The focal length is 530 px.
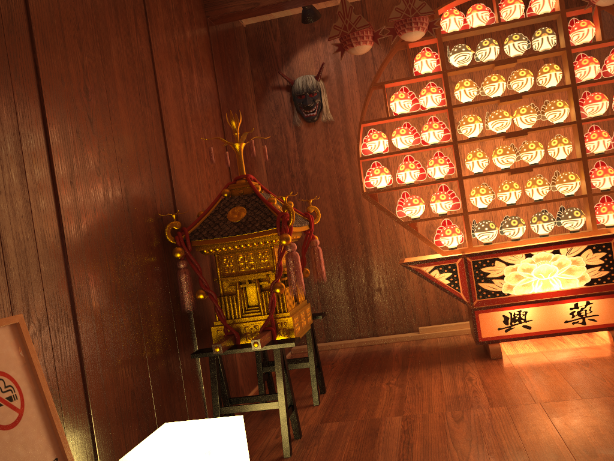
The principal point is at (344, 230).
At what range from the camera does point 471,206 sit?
3865mm

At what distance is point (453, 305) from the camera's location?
390 centimetres

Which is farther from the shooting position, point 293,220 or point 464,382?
point 464,382

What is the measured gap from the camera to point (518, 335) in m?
3.11

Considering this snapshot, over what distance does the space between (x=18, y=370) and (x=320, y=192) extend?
284 cm

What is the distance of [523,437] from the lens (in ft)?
6.56

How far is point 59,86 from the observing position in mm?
1764

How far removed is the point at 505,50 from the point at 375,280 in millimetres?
1819

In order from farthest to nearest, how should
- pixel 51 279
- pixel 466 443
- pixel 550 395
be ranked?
pixel 550 395 > pixel 466 443 > pixel 51 279

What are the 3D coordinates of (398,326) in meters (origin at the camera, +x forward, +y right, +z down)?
(3.97, 0.41, 0.72)

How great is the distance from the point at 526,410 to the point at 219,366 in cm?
133

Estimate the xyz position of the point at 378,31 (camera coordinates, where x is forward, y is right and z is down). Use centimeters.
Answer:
(307, 20, -115)

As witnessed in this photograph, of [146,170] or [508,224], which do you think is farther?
[508,224]

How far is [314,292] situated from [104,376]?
7.71 ft

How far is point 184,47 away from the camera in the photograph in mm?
2874

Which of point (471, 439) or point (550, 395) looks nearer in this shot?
point (471, 439)

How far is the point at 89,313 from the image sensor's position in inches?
68.6

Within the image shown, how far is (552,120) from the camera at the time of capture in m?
3.20

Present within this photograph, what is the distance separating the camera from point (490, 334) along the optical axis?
3.14m

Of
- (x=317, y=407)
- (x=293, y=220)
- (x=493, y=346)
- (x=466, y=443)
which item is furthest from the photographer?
(x=493, y=346)

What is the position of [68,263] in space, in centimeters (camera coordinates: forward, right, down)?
(168, -87, 10)

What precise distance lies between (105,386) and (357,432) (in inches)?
41.8

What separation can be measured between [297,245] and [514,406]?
2.16 m
